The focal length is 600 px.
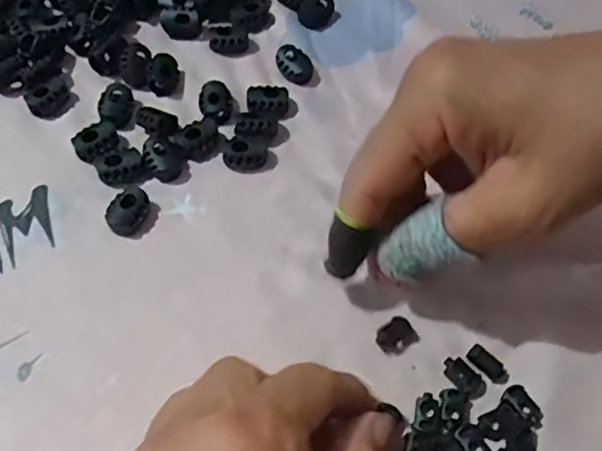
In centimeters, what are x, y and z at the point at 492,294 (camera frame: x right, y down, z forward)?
(8.5, 3.1, 26.9)

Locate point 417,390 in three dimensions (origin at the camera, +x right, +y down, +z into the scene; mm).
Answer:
(47, 67, 244)

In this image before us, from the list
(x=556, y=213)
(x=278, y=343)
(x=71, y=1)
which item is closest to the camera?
(x=556, y=213)

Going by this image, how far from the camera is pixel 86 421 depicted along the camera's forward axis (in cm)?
23.0

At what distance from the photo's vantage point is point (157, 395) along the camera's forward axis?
0.238m

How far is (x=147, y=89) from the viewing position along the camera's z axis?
31.4 cm

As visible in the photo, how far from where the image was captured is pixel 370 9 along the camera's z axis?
14.13 inches

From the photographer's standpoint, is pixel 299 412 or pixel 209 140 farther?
pixel 209 140

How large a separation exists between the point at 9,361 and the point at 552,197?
0.695 ft

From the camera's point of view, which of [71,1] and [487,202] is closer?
[487,202]

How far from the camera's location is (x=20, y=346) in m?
0.242

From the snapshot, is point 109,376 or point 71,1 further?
point 71,1

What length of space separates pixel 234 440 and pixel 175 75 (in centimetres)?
21.3

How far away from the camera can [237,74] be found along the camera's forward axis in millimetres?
326

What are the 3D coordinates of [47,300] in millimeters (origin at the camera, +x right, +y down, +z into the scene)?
(-107, 31, 252)

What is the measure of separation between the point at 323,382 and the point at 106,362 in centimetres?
9.8

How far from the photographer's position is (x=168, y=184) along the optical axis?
0.944 feet

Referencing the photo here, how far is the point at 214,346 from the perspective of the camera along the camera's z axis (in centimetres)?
25.1

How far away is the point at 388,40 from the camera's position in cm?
34.5

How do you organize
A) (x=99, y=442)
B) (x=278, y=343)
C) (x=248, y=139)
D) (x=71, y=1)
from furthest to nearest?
(x=71, y=1)
(x=248, y=139)
(x=278, y=343)
(x=99, y=442)

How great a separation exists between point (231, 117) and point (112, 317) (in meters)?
0.116

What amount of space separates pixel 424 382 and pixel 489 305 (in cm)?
4.9

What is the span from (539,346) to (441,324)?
4.1cm
